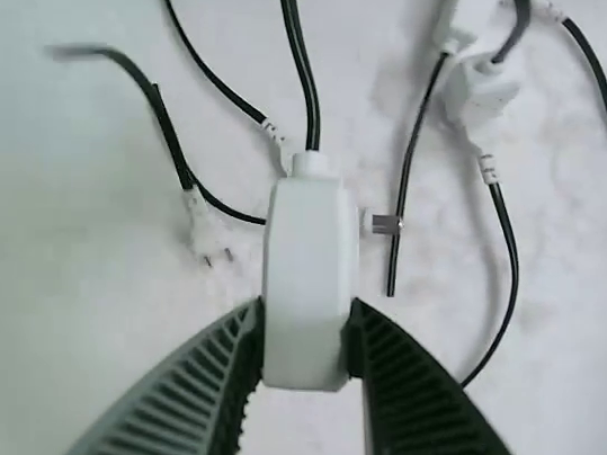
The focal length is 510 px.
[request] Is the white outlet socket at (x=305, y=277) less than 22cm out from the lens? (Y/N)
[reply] Y
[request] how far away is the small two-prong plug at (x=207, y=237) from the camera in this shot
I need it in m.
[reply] I'd estimate 0.280m.
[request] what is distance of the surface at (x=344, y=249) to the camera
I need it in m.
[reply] The depth is 0.124m.
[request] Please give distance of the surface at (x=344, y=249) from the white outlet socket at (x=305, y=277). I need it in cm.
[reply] About 1.2cm, straight-line.
